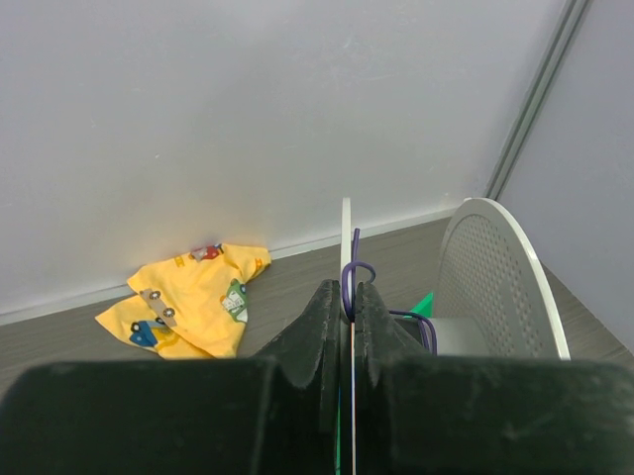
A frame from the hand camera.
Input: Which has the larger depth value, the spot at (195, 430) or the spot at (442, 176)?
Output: spot at (442, 176)
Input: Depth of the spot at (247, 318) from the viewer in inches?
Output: 27.9
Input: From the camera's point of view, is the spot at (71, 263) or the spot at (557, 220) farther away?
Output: spot at (557, 220)
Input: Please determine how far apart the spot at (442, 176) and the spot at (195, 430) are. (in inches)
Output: 36.3
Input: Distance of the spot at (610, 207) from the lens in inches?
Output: 28.6
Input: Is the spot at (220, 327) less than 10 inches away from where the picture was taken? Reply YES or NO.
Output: NO
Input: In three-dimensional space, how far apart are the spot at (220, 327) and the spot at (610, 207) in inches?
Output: 27.8
